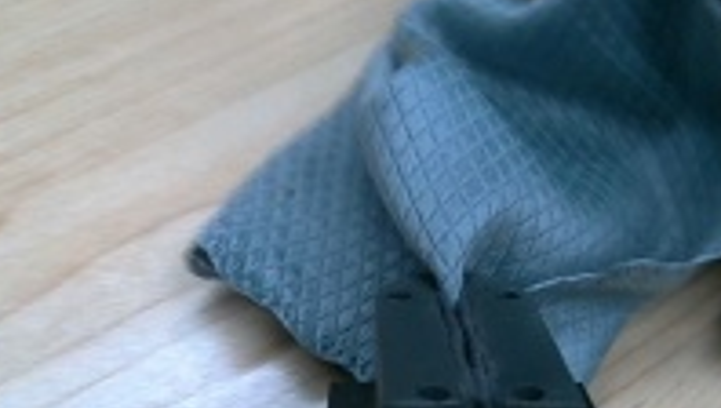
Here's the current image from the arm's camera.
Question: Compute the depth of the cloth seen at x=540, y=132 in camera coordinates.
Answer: 0.12m.

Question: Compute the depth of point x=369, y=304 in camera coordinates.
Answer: 0.10m.

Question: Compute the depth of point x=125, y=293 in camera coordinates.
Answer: 0.12m.

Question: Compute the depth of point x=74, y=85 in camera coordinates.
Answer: 0.15m.

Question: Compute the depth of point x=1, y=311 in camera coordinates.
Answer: 0.12m.

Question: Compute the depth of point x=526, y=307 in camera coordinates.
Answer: 0.09m.

